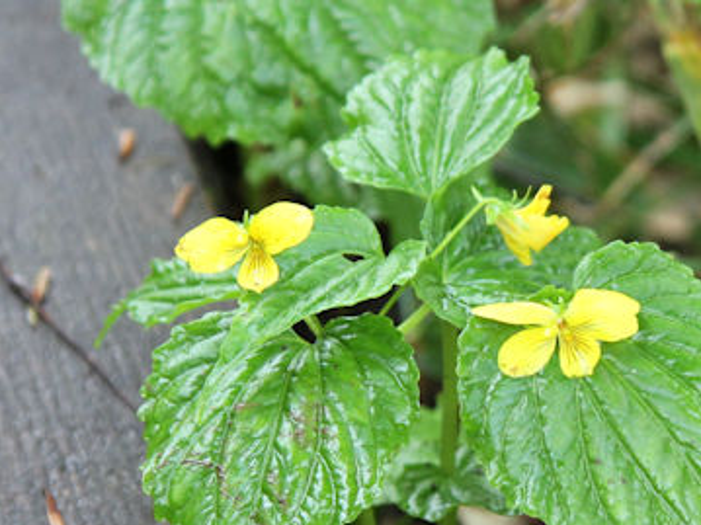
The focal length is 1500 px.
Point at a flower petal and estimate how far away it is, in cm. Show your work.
Location: (516, 313)
Opposite edges: (471, 311), (557, 317)
Size in pixels = √((557 − 471)² + (317 − 311)²) = 86 px
Actual size ≈ 1.0 cm
Depth = focal length × actual size ÷ size in pixels = 1500 × 1.0 ÷ 86 = 17.4 cm
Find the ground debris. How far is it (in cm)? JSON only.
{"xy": [57, 524], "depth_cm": 21.4}
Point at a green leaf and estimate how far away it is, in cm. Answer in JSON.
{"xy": [655, 438], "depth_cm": 18.6}
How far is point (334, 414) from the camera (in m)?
0.189
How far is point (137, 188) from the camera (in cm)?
27.1
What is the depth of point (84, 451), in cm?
22.4
